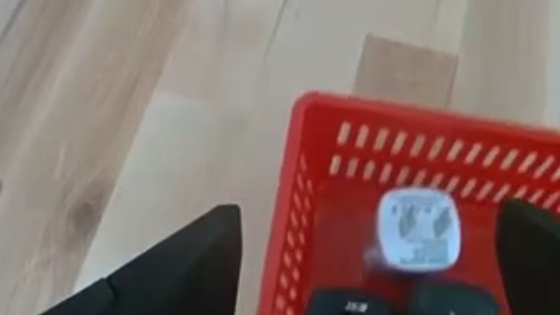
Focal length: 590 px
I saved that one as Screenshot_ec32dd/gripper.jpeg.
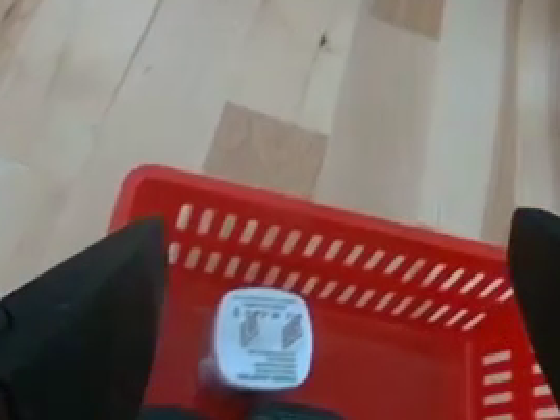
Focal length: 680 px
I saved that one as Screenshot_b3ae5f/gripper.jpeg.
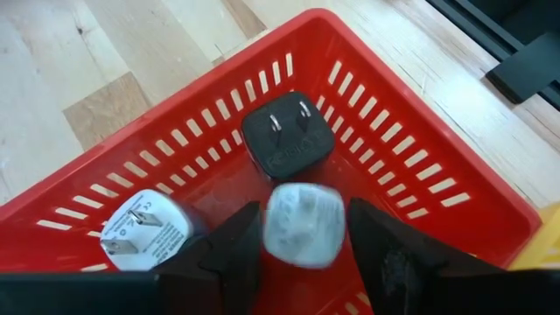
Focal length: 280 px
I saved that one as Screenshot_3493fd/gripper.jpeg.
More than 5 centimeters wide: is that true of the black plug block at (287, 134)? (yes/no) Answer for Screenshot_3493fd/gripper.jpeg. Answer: no
